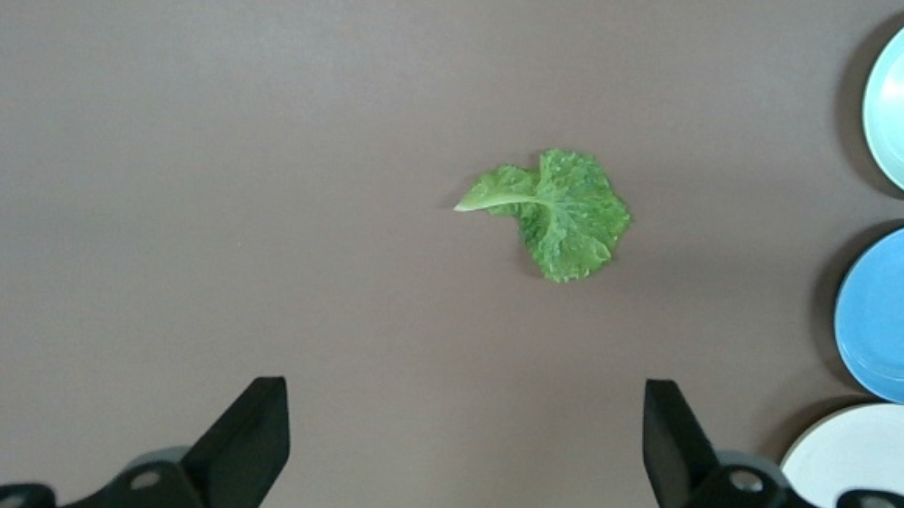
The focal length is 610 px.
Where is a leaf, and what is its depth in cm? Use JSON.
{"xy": [566, 206], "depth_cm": 60.2}
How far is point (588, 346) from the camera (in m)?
0.639
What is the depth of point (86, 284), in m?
0.623
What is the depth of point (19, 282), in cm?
62.2
